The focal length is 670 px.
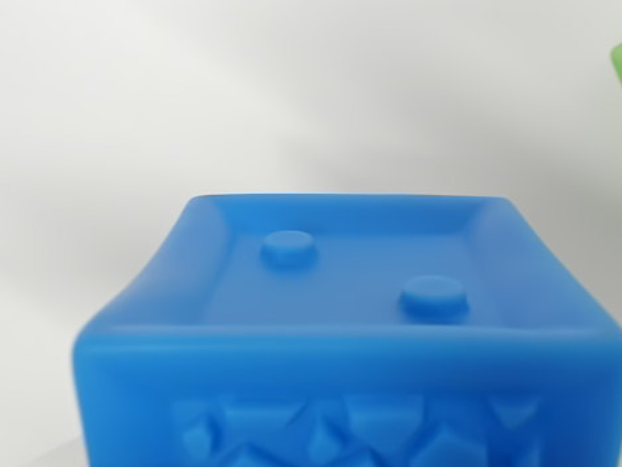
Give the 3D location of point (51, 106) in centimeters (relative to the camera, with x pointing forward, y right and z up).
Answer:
(18.8, -7.0, 3.4)

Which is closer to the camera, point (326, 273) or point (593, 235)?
point (326, 273)

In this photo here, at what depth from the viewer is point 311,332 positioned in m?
0.069

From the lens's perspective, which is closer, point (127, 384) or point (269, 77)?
point (127, 384)

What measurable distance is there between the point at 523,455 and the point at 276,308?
0.031 metres

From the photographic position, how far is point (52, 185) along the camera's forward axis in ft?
0.638

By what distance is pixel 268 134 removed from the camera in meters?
0.186

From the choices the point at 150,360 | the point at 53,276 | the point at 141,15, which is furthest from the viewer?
the point at 53,276

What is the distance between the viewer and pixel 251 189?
0.625 ft

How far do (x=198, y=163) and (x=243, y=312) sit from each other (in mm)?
120

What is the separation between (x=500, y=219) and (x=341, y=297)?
3.7 cm

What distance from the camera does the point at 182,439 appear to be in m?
0.072

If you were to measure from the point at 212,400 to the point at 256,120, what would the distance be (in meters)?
0.124

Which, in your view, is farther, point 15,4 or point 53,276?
point 53,276

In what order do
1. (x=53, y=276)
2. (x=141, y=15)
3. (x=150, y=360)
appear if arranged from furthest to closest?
1. (x=53, y=276)
2. (x=141, y=15)
3. (x=150, y=360)

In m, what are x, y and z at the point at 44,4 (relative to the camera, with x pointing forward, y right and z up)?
(0.180, -0.069, 0.059)

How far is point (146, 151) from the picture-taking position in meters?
0.190

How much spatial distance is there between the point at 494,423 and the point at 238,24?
136 mm

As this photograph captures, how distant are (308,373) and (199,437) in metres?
0.014

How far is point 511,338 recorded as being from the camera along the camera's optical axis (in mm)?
67

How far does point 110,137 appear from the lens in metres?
0.189

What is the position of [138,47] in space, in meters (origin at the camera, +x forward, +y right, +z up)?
(0.181, -0.045, 0.049)

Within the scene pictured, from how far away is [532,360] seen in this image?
0.220 feet
